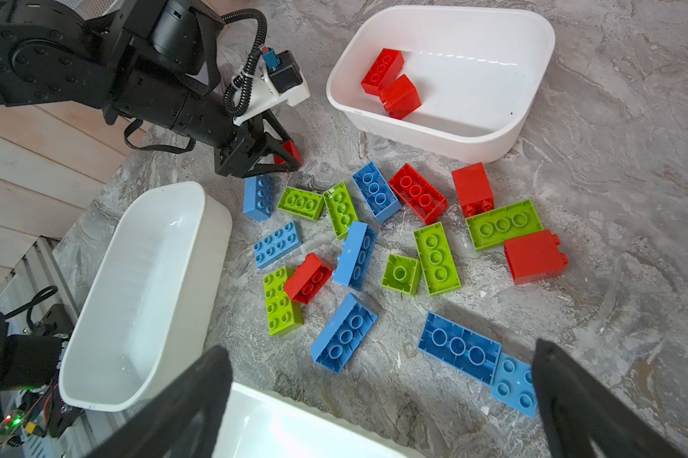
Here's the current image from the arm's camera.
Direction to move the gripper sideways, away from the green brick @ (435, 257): left.
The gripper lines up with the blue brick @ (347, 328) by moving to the left.
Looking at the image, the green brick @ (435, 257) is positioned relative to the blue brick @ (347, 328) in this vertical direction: up.
